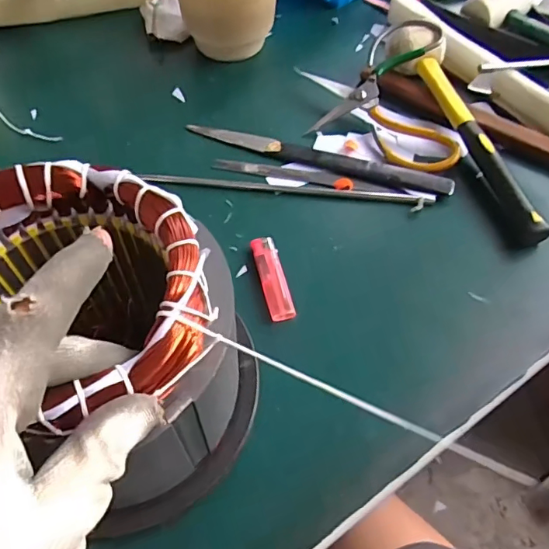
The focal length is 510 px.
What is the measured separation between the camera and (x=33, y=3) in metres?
0.609

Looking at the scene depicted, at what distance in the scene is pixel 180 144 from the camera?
1.699ft

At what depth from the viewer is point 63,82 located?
22.76 inches

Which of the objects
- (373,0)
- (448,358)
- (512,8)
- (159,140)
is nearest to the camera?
(448,358)

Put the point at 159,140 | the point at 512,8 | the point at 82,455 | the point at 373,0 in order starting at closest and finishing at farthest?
the point at 82,455 → the point at 159,140 → the point at 512,8 → the point at 373,0

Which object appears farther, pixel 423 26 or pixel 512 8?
pixel 512 8

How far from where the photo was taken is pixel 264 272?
426 millimetres

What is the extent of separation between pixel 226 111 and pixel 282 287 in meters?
0.239

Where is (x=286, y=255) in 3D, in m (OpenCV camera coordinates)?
(0.011, -0.016, 0.442)

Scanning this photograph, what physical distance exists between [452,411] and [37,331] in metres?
0.302

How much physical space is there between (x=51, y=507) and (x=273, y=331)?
248 millimetres

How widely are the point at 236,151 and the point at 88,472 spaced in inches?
15.22

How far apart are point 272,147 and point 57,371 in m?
0.375

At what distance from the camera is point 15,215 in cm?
26.2

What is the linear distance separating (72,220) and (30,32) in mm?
474

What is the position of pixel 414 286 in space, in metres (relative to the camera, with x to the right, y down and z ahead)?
(0.120, 0.010, 0.437)

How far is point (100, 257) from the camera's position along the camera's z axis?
184 mm

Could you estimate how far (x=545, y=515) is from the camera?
338mm

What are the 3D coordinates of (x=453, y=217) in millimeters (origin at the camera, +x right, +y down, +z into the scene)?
(169, -54, 483)

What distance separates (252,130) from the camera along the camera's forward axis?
0.538 m

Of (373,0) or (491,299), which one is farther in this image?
(373,0)

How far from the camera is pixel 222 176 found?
493 mm

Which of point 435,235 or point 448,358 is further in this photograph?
point 435,235
